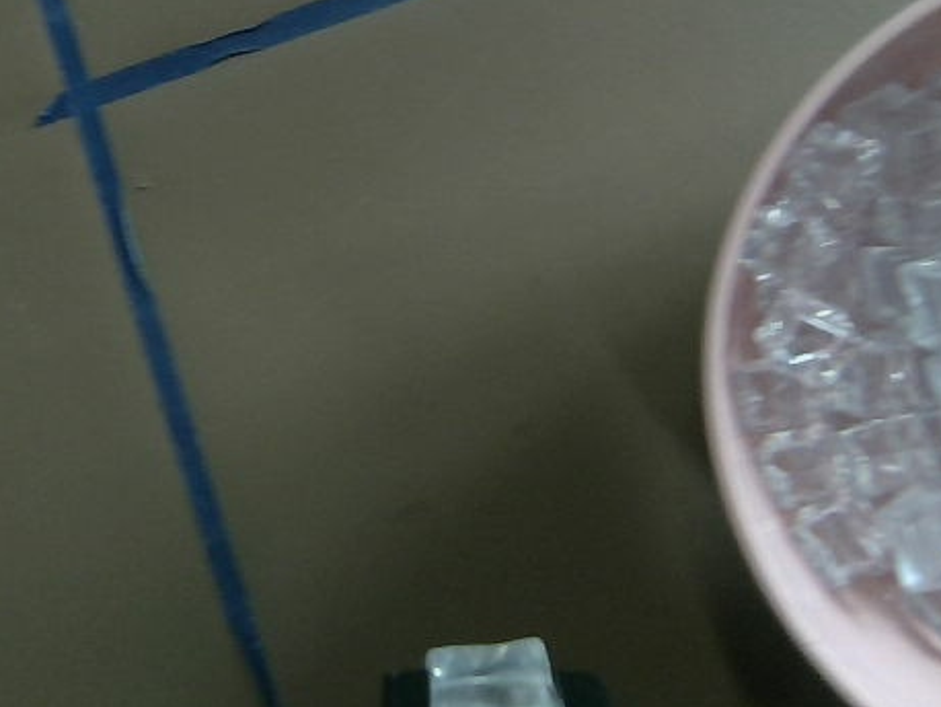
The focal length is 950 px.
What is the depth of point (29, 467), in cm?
34.6
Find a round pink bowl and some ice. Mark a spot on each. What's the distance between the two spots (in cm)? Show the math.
Round pink bowl: pixel (882, 668), depth ≈ 24.7 cm
Ice: pixel (483, 679), depth ≈ 14.1 cm
Offset in the image plane ≈ 12.2 cm
Depth offset = 24.7 - 14.1 = 10.6 cm
Distance = sqrt(offset in the image plane^2 + depth offset^2) = sqrt(12.2^2 + 10.6^2) = 16.2 cm
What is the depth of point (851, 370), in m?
0.26
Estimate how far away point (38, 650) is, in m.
0.35
